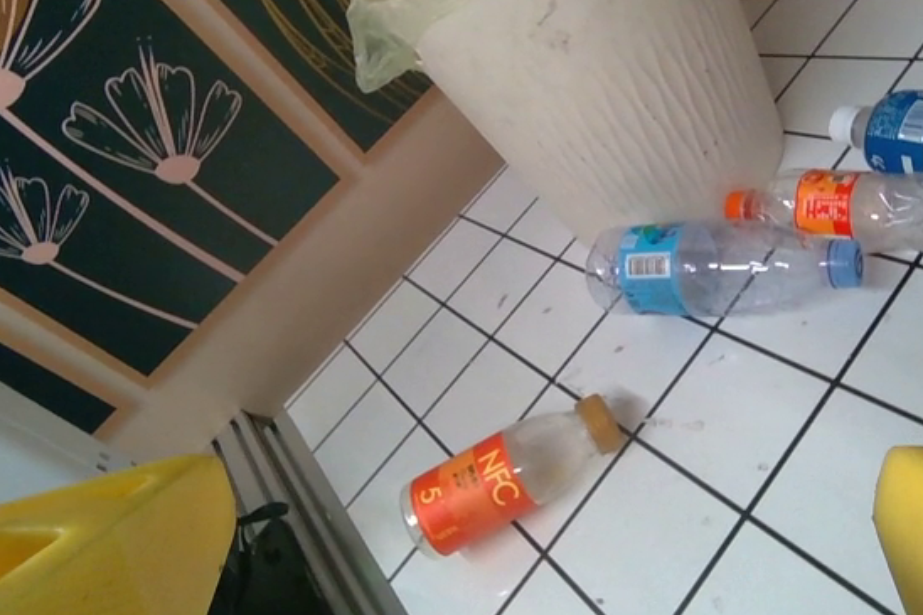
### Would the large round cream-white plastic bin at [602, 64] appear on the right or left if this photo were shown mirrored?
Left

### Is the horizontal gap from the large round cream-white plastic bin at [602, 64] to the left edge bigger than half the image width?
Yes

